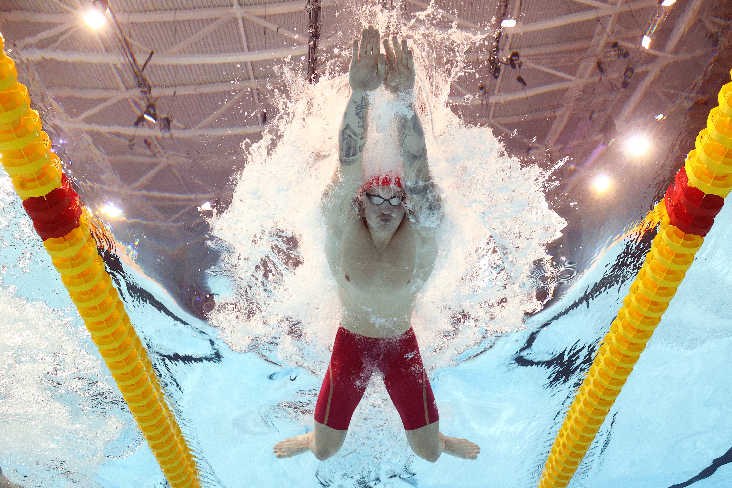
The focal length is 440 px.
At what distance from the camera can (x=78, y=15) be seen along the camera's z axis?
109 inches

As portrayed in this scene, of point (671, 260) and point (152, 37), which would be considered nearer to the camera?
point (671, 260)

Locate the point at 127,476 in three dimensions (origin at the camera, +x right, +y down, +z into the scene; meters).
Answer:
(-2.57, 2.51, 4.70)

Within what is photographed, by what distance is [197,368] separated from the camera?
4.14 m

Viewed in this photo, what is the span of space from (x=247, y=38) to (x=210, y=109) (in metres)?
0.64

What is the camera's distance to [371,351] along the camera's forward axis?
2756 mm

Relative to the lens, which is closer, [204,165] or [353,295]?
[353,295]

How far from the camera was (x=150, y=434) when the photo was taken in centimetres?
259

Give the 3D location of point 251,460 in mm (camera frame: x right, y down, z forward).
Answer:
(-1270, 2403, 4836)

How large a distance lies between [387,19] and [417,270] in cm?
160

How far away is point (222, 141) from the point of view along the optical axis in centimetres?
348

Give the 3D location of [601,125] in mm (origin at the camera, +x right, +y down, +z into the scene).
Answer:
(1814, -917, 3361)

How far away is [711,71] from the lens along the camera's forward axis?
2660 millimetres

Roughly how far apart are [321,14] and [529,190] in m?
2.02

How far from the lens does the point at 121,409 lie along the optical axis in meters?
3.96

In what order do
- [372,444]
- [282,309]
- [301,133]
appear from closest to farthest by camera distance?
[301,133] < [282,309] < [372,444]

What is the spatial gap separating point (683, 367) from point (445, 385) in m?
2.16

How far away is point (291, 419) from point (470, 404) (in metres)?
1.94

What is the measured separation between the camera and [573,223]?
354 centimetres

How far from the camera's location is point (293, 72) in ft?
10.3

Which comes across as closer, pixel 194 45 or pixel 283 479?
pixel 194 45

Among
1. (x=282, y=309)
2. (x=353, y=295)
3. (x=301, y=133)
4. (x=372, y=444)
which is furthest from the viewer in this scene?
(x=372, y=444)

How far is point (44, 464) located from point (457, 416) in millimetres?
4277
